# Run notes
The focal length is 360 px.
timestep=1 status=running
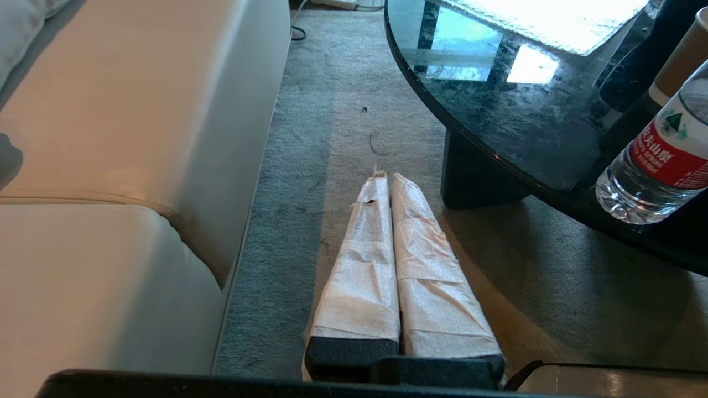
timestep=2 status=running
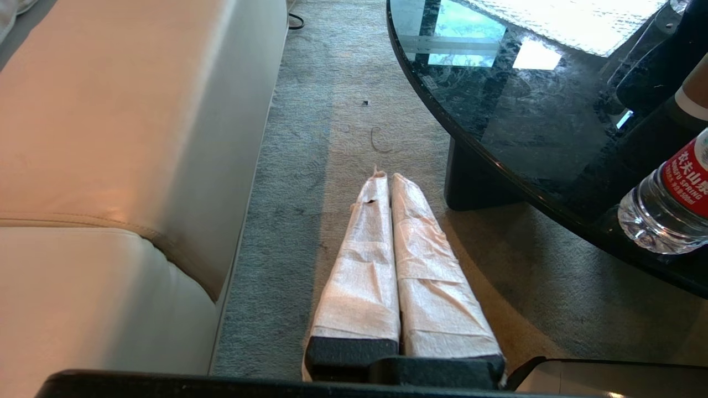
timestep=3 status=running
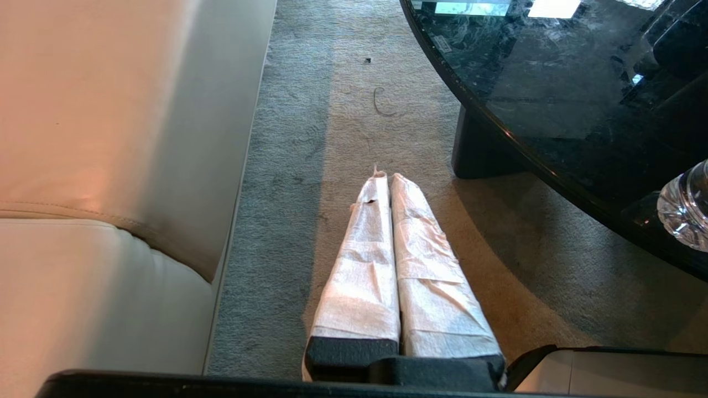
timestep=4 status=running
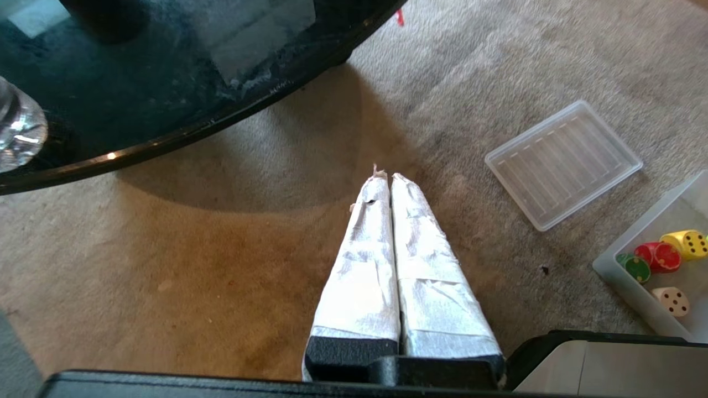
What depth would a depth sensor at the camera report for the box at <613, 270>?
I'd estimate 612 mm.
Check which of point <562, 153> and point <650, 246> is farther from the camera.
It's point <562, 153>.
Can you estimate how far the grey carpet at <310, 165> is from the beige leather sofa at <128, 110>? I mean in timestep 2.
My estimate is 524 mm.
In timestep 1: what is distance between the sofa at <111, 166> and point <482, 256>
Close to 706 mm.
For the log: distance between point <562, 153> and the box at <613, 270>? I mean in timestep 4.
Roughly 248 mm in a straight line.
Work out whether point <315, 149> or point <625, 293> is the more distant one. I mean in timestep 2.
That would be point <315, 149>.
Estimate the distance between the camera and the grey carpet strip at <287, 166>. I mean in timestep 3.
It's roughly 812 mm from the lens.
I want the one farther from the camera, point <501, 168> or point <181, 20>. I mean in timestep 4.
Point <501, 168>, by depth.
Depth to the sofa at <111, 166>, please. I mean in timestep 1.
Maybe 396 mm.
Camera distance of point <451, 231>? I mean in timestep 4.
Close to 683 mm.
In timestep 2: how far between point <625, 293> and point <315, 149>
770 mm or so.
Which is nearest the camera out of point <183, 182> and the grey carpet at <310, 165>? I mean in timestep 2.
Point <183, 182>.
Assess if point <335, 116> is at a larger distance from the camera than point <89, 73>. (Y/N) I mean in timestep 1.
Y
